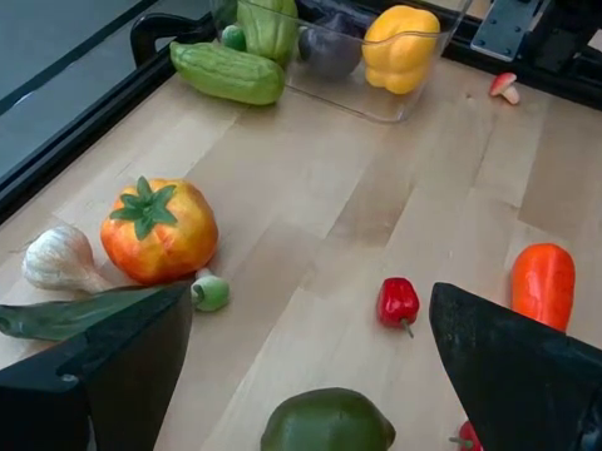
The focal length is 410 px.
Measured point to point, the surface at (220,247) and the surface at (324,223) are 9.1 cm apart.
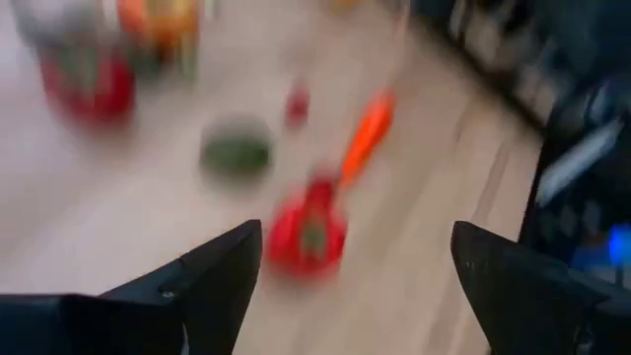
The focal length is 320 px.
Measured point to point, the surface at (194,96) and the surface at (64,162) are 14.3 cm apart.
